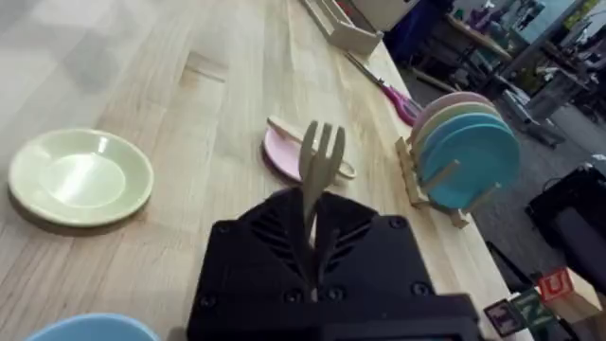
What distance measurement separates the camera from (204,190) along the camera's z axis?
0.277m

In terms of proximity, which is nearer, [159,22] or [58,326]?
[58,326]

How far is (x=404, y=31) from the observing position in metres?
1.637

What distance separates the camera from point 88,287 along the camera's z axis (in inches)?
7.55

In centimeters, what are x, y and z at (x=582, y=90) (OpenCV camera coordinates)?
(371.8, -101.3, 466.1)

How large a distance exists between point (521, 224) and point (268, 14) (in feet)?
9.307

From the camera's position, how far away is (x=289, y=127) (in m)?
0.364

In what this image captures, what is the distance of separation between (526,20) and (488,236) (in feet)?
14.180

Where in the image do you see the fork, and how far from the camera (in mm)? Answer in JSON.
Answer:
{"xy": [320, 163], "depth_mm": 197}

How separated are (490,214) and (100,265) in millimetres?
2766

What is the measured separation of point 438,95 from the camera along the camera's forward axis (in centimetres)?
390.1

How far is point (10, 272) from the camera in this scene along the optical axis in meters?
0.179

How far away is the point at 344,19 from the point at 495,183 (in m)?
0.435

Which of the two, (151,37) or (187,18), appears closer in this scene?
(151,37)

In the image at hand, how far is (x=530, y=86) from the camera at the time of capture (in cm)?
606.6

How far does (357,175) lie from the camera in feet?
1.317

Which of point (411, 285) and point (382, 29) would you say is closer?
point (411, 285)

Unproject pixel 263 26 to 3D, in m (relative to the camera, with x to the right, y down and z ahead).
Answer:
(-0.069, -0.221, 0.552)
